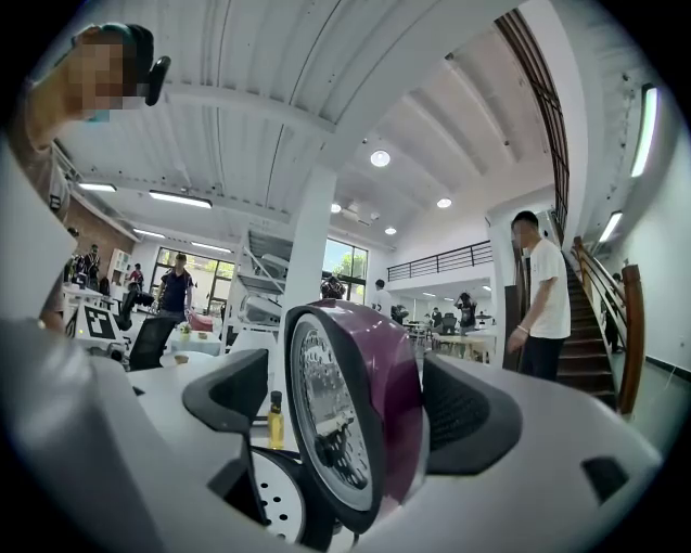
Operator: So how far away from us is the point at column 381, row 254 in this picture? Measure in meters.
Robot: 8.304 m
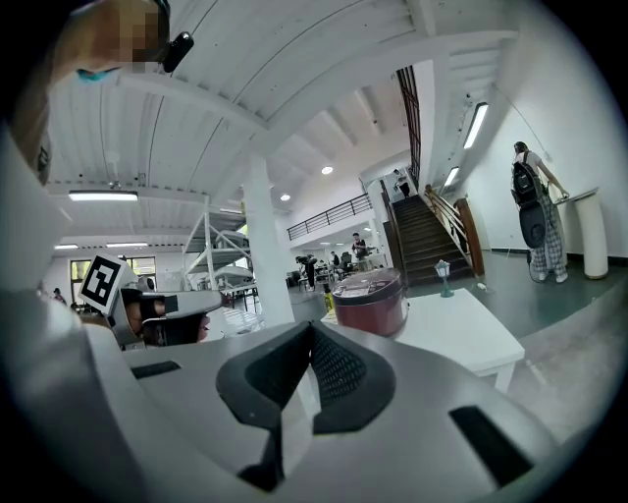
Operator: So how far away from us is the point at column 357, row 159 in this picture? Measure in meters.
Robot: 6.851 m
